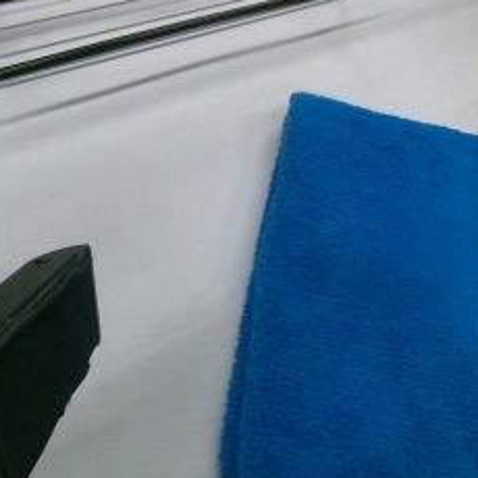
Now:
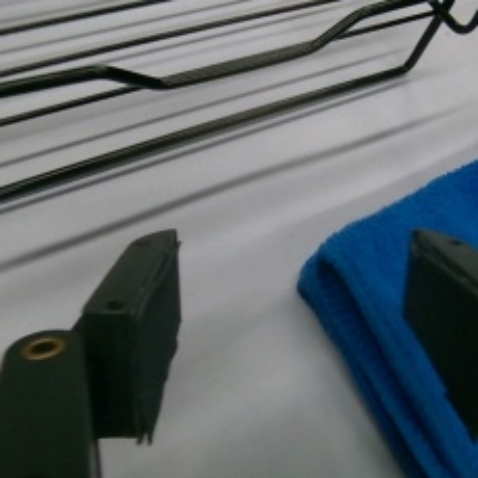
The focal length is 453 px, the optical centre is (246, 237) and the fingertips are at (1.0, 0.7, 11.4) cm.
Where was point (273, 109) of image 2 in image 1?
[237, 13]
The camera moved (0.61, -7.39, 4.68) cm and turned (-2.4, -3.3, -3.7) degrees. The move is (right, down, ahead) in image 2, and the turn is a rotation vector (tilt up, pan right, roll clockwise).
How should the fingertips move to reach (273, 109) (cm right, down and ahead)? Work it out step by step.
Match in image 1: (237, 13)
Lens distortion: small
Without the rotation = (237, 13) rotated by (2.4, 3.3, 3.7) degrees = (279, -11)
Disparity in y = -11 − 109 = -120 px
Pixels from centre = -11 − 237 = -248 px
Depth = (focal length × move down − pixels from centre × move ahead) / disparity = (453 × (-7.39) − (-248) × 4.68) / (-120) = (-3347.67 − (-1160.64)) / (-120) = -2187.03 / (-120) = 18.2 cm
Right of the camera = (x − centre x) × depth / focal length = (273 − 246) × 18.2 / 453 = 1.1 cm
Down from the camera = (y − centre y) × depth / focal length = (109 − 237) × 18.2 / 453 = -5.1 cm
From the fingertips = (right, down, depth) − fingertips = (1.1, -5.1, 18.2) − (1.0, 0.7, 11.4) = (0.1, -5.8, 6.8) cm
Between the fingers? no
